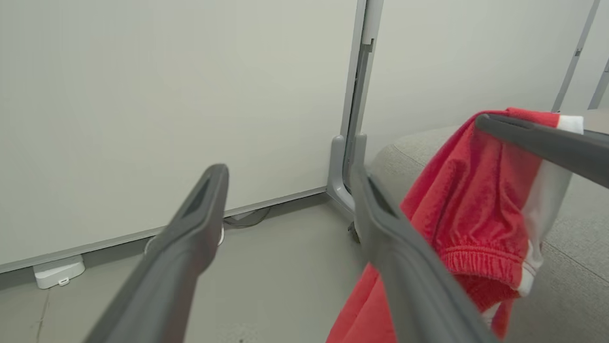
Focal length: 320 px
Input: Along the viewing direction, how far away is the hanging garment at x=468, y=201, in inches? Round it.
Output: 8 inches.
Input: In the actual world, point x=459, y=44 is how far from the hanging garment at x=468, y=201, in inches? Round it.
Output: 35 inches.
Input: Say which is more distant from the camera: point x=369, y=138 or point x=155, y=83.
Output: Point x=369, y=138.
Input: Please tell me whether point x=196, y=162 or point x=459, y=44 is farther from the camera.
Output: Point x=459, y=44.
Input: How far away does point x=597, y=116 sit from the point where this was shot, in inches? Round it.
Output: 31 inches.
